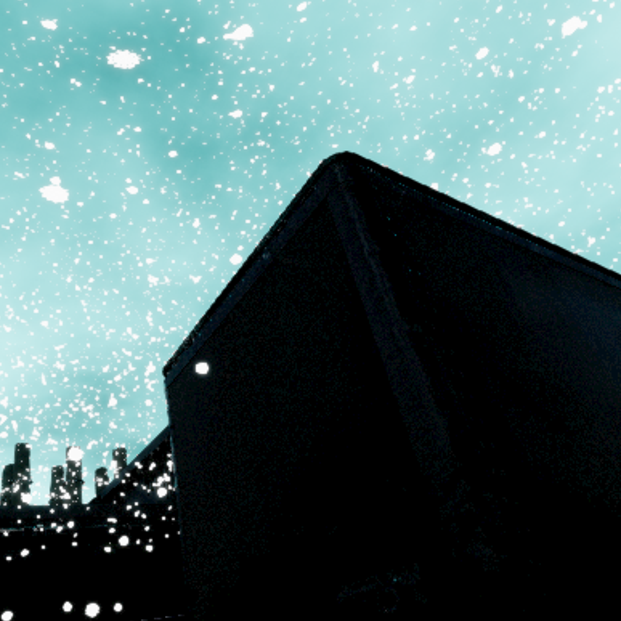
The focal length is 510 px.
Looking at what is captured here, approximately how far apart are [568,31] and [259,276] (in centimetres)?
311

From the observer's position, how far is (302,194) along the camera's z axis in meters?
3.30

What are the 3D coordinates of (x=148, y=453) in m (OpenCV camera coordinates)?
(-11.62, 10.17, 34.63)

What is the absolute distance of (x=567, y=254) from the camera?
459 cm

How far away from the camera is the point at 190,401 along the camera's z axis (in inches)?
158

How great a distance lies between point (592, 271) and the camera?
15.2 feet

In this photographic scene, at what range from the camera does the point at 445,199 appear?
3.68 meters

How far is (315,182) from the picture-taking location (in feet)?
10.7

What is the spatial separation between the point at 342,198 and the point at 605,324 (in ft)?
7.87

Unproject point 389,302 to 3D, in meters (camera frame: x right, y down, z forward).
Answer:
(0.36, -0.03, 2.55)

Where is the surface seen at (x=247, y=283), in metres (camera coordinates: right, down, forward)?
(-0.45, -0.18, 3.59)

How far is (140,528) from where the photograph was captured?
2832 centimetres

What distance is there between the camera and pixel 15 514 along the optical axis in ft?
82.3

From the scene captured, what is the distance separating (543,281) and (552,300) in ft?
0.57

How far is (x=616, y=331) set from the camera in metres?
4.15
